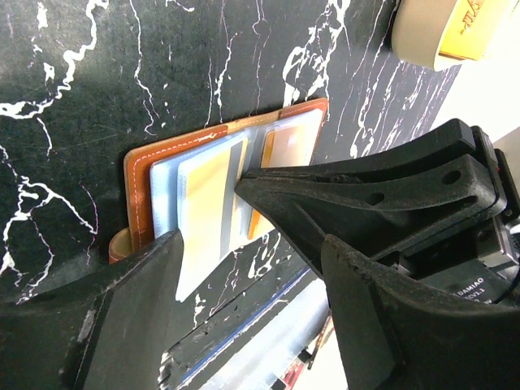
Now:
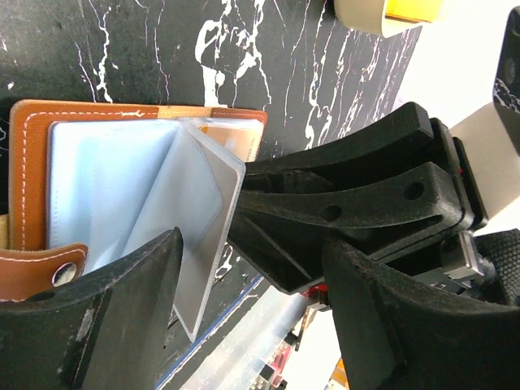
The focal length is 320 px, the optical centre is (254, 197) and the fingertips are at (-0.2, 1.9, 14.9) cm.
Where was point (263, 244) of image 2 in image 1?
[310, 232]
